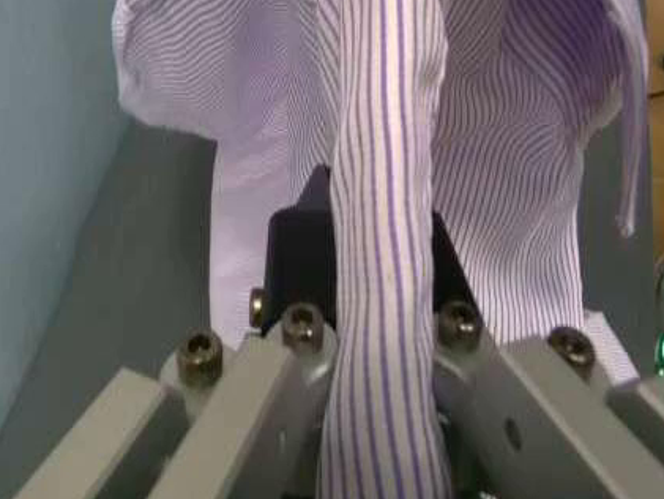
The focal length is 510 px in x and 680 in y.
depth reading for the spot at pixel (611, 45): 166 millimeters
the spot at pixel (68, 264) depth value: 611 millimeters
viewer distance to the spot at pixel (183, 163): 629 millimeters
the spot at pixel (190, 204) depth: 602 millimeters
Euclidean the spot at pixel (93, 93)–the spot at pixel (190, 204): 167 millimeters
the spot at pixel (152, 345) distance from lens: 539 millimeters
